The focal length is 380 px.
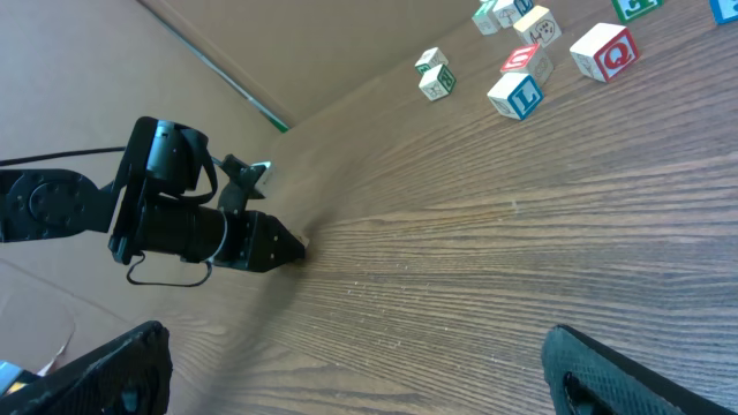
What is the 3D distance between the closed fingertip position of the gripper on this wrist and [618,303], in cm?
16.6

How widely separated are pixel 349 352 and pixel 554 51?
1.146 ft

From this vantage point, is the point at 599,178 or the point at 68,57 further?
the point at 68,57

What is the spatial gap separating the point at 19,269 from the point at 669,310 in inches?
41.23

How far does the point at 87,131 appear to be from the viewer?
85.1 centimetres

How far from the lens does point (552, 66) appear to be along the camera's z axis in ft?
1.152

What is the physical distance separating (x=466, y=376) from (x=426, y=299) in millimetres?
73

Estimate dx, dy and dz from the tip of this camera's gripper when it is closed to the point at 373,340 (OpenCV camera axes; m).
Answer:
(0.006, 0.076, 0.213)

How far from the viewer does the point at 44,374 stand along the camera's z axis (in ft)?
2.488

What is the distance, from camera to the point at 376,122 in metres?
0.603

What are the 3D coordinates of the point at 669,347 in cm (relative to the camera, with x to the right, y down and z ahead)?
(13.8, 6.4, 16.8)

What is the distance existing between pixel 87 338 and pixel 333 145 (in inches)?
27.49

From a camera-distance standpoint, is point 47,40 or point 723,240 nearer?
point 723,240

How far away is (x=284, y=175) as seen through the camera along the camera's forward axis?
2.599ft

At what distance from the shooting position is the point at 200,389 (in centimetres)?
47.3

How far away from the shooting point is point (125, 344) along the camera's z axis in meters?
0.078

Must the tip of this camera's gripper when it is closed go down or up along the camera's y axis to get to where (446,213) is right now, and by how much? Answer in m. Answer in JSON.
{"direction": "up", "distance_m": 0.028}

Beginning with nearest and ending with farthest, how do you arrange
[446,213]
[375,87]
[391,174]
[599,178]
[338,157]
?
1. [599,178]
2. [446,213]
3. [391,174]
4. [338,157]
5. [375,87]

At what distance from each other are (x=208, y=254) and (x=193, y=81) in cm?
79.9

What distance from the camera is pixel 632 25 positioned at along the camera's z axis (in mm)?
312

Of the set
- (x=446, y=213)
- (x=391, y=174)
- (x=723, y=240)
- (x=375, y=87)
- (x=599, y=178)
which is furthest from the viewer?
(x=375, y=87)

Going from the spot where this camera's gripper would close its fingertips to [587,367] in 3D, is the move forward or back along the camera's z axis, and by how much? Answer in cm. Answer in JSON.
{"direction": "back", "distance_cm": 1.8}

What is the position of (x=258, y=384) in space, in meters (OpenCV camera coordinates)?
(-0.111, 0.185, 0.386)

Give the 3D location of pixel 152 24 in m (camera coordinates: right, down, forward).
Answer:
(-0.560, -0.476, 0.973)

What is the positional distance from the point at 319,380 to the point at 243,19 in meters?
0.789

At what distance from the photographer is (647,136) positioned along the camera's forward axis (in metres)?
0.240

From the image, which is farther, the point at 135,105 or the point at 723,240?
the point at 135,105
